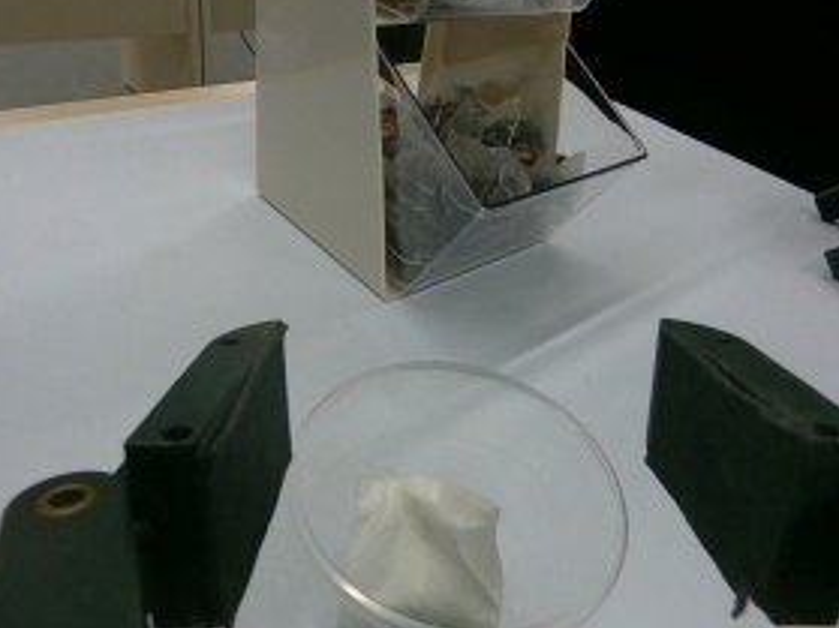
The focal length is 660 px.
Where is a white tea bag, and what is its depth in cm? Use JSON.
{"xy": [431, 551], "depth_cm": 15.2}
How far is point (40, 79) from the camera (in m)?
2.087
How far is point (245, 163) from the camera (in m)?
0.431
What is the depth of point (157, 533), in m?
0.069
